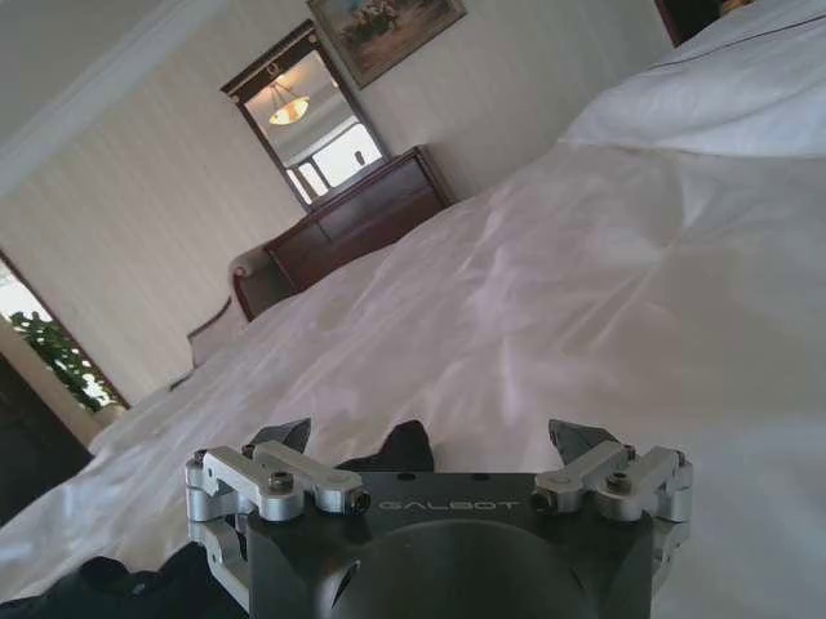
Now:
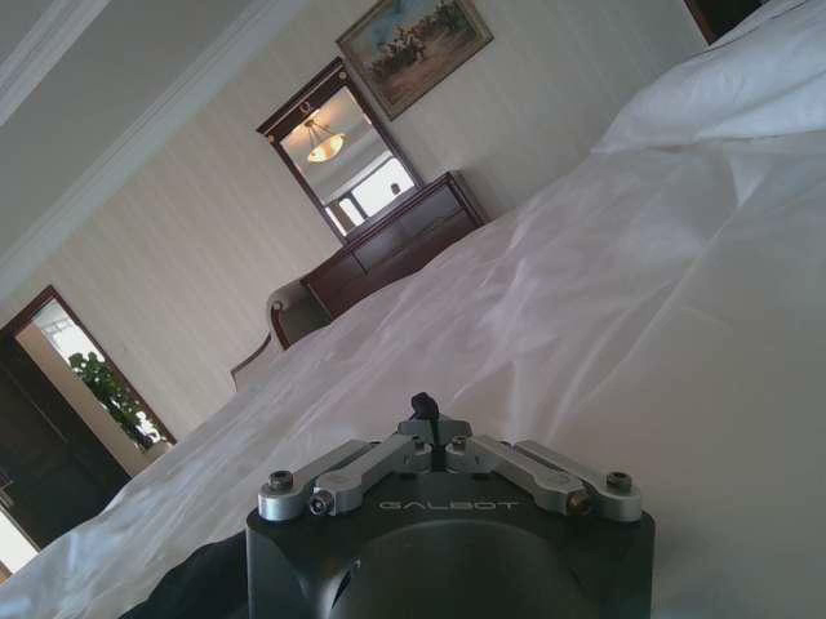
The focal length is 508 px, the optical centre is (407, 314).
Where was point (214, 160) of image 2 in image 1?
[174, 117]
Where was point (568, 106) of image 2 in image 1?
[535, 88]
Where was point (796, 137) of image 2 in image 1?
[734, 161]
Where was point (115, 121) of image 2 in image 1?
[66, 67]
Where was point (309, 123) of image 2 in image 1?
[274, 84]
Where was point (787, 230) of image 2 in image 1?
[718, 251]
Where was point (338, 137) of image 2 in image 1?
[303, 100]
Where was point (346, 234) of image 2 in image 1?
[310, 202]
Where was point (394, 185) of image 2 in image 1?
[357, 152]
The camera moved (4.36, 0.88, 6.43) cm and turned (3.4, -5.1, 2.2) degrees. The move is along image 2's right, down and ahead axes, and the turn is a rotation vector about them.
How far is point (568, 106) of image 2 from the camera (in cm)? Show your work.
Same point in image 1: (535, 88)
Lens distortion: small
Without the rotation = (535, 88) rotated by (-3.4, 5.1, -2.2) degrees = (572, 112)
Disparity in y = 112 − 106 = 6 px, too small to triangulate
Depth ≈ 301.3 cm
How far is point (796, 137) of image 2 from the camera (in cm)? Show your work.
Same point in image 1: (734, 161)
Lens distortion: small
Without the rotation = (734, 161) rotated by (-3.4, 5.1, -2.2) degrees = (789, 171)
Disparity in y = 171 − 137 = 34 px
Pixels from centre = 171 − 314 = -143 px
Depth = (focal length × move down − pixels from centre × move ahead) / disparity = (508 × 0.88 − (-143) × 6.43) / 34 = (447.04 − (-919.49)) / 34 = 1366.53 / 34 = 40.2 cm
